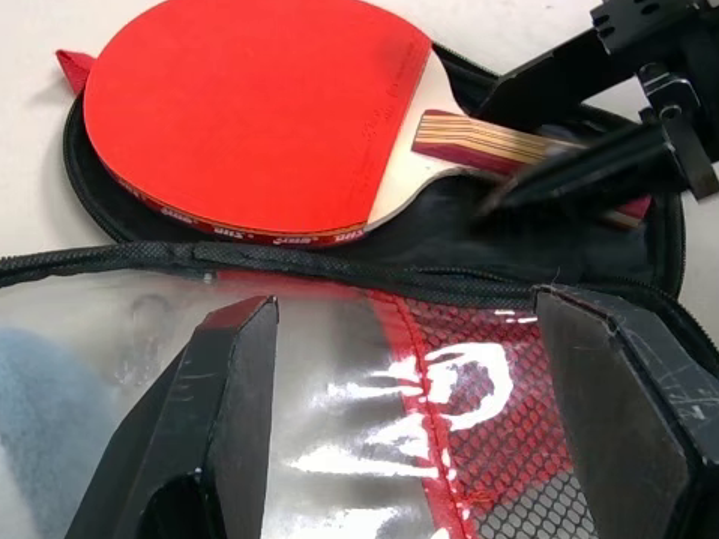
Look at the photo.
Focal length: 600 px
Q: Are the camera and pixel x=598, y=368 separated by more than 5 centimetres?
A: Yes.
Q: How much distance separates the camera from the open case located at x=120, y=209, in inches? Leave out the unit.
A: 8.6
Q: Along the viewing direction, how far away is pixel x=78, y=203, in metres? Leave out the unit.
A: 0.223
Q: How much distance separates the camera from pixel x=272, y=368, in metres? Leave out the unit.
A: 0.102
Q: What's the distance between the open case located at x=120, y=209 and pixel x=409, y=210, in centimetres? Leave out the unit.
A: 11.0
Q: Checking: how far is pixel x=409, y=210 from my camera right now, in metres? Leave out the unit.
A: 0.232
